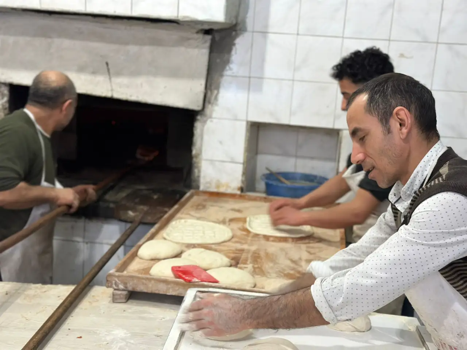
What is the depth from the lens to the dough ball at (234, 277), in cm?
168.7
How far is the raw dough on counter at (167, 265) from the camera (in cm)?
173.1
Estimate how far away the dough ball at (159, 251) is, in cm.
187.8
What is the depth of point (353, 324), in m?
1.32
